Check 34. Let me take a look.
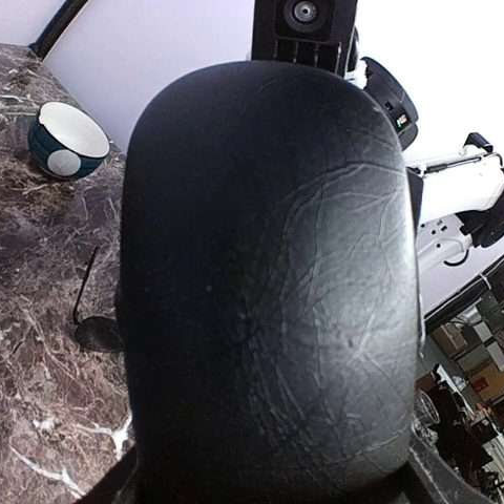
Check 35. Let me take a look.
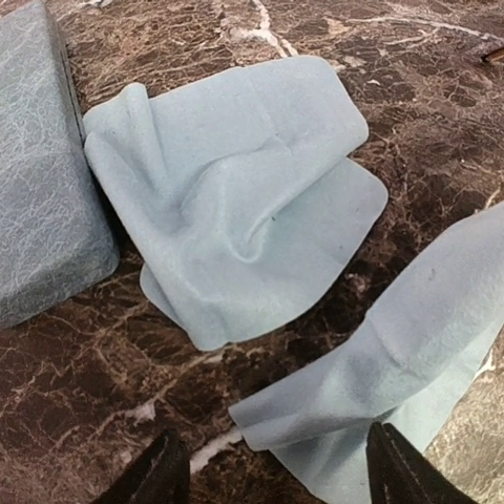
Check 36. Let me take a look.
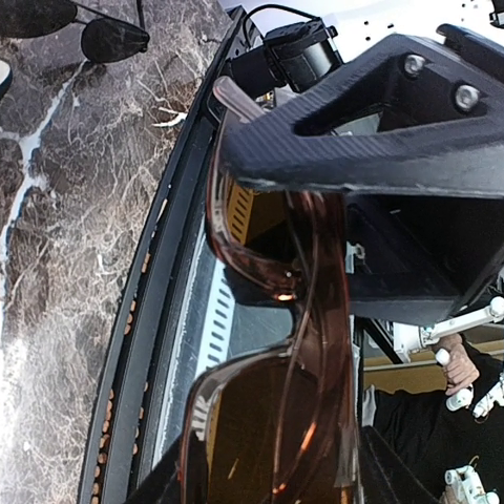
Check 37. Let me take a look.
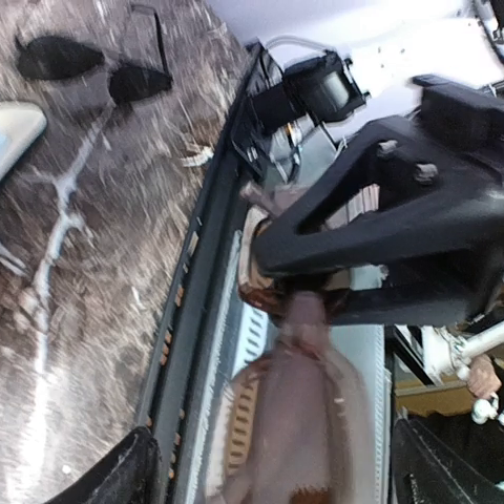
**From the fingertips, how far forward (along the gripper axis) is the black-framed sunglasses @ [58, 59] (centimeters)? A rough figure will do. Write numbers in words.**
twenty centimetres

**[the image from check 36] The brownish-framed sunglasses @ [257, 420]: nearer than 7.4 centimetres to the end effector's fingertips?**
yes

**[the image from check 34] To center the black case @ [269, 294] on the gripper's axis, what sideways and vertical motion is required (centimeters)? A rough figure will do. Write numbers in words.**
left by zero centimetres, then up by six centimetres

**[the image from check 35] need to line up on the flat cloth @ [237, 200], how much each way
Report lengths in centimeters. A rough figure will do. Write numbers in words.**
left by one centimetre, then up by five centimetres

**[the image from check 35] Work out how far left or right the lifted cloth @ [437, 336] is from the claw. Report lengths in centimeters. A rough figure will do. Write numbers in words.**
right by four centimetres

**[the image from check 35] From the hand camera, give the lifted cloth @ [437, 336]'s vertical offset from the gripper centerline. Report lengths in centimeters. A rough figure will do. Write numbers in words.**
up by four centimetres

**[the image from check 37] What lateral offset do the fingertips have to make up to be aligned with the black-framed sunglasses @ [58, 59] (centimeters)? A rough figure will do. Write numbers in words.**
left by seventeen centimetres

